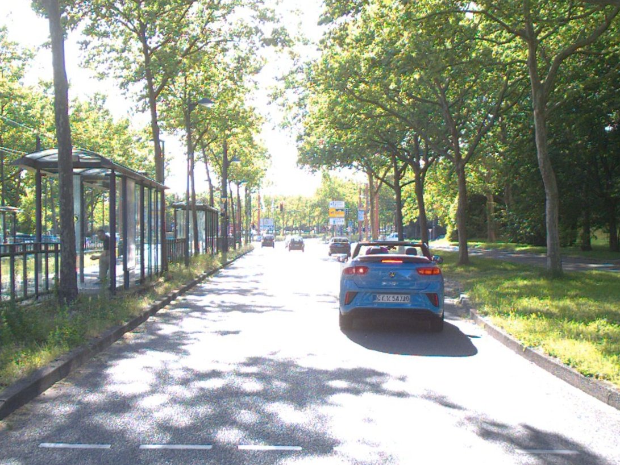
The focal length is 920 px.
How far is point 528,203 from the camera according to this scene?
195 ft

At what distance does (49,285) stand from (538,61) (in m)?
25.2

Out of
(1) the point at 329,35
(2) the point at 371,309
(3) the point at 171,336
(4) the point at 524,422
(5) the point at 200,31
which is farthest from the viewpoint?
(5) the point at 200,31

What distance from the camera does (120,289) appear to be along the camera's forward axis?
1829 centimetres

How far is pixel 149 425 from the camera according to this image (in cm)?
736

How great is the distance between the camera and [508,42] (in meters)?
34.9

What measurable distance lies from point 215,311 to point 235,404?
993 cm

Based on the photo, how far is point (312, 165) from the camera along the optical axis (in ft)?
255

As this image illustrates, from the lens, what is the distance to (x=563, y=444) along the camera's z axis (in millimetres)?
7165

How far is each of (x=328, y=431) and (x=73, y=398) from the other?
2.64 meters

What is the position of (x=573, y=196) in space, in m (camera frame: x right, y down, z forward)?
(15.44, -2.04, 54.27)

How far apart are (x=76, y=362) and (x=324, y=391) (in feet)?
9.79

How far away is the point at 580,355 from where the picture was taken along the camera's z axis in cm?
1066

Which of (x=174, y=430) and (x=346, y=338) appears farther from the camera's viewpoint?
(x=346, y=338)

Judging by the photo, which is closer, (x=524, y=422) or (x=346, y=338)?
(x=524, y=422)

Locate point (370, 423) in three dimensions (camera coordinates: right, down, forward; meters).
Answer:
(0.50, 1.52, 7.65)

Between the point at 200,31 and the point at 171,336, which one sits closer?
the point at 171,336

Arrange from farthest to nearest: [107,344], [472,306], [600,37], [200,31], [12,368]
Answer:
[600,37] > [200,31] > [472,306] > [107,344] > [12,368]

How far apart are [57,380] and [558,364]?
5744mm

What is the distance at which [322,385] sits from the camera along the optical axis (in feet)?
31.2

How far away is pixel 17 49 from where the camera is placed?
5245 centimetres

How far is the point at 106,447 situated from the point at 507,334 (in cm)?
878

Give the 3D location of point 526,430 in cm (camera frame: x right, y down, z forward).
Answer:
(176, 153, 749)
